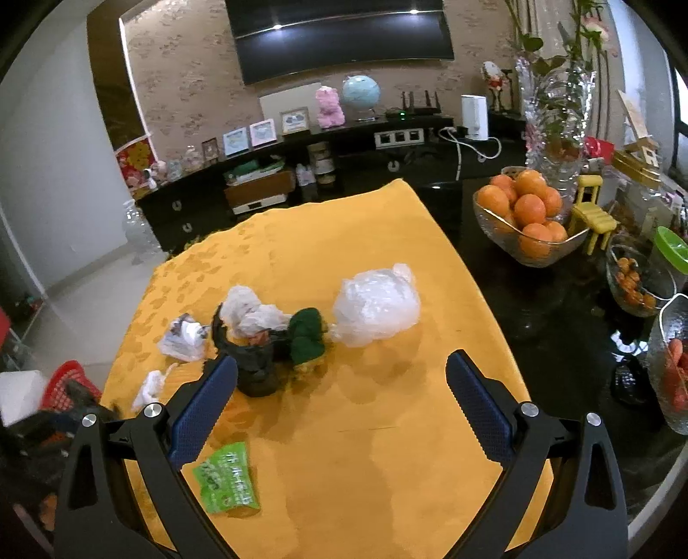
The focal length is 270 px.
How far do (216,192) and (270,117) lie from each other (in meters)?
0.578

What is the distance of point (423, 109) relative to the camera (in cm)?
107.9

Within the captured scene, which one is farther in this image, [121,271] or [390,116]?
[121,271]

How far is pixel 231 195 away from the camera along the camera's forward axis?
121.4 cm

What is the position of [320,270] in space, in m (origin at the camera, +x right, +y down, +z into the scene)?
(-0.029, -0.016, 0.359)

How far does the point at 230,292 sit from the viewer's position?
29.6cm

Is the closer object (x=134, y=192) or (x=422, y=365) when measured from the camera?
(x=422, y=365)

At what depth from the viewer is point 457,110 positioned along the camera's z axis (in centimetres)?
136.1

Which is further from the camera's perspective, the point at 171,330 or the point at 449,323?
the point at 171,330

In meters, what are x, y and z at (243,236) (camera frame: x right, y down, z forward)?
(-0.192, -0.089, 0.485)

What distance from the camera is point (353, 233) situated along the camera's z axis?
0.416 metres

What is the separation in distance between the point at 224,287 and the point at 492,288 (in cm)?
36.7

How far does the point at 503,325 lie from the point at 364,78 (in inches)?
50.44

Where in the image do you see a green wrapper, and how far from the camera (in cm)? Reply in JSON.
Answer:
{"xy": [228, 477], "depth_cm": 15.9}

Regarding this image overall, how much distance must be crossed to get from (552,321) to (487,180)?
41.2 centimetres

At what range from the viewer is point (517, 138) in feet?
3.465

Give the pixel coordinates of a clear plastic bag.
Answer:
(379, 305)

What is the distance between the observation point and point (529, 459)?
0.043m

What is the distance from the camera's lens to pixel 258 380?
20.1 centimetres
